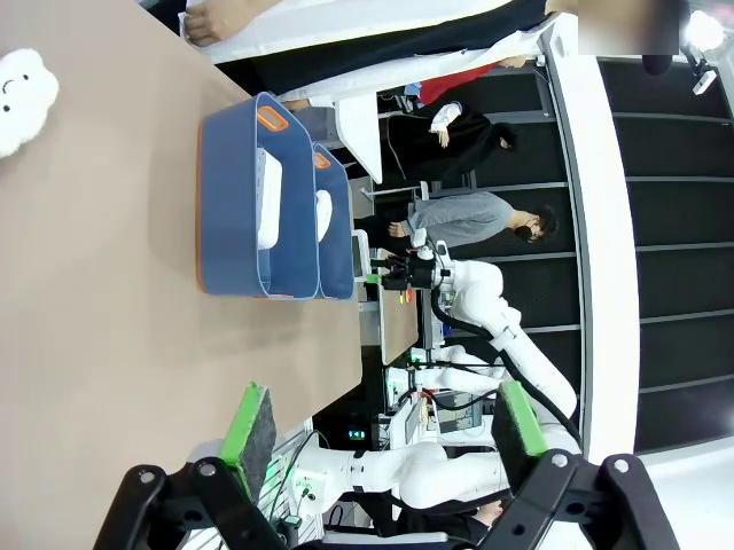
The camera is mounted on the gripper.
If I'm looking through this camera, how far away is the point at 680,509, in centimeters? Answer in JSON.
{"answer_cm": 265.5}

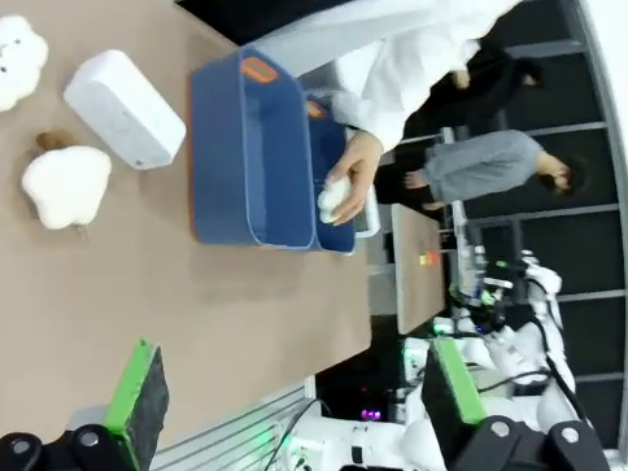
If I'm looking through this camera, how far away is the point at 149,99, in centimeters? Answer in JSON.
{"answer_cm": 44.4}

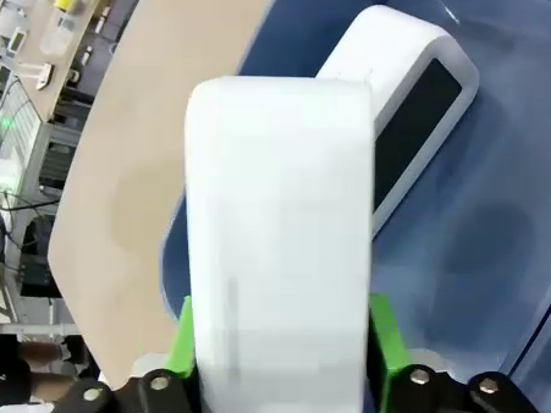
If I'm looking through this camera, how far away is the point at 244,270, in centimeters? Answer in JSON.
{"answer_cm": 10.0}

